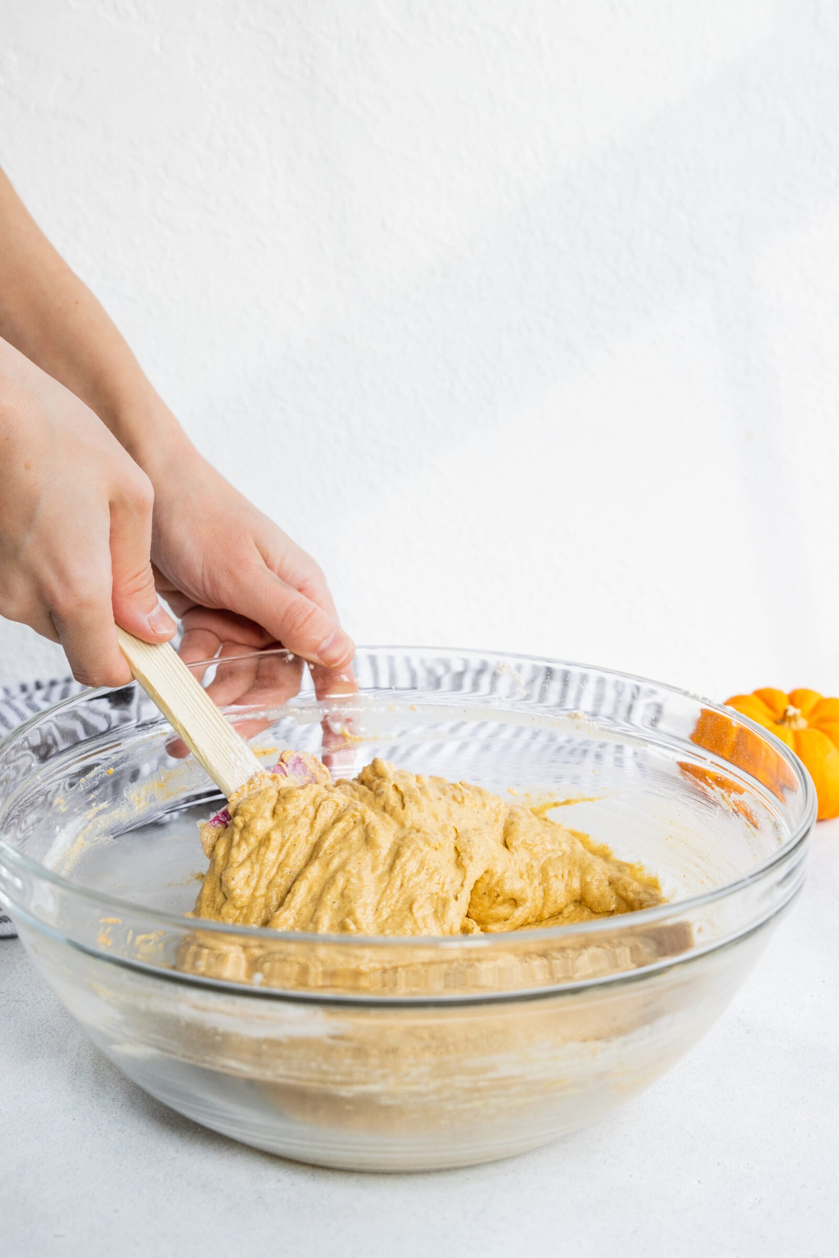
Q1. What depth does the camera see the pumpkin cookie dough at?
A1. roughly 46.4 cm

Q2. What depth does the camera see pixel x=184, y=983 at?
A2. roughly 38.8 cm

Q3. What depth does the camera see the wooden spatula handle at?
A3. roughly 51.3 cm

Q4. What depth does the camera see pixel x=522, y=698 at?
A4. roughly 59.2 cm

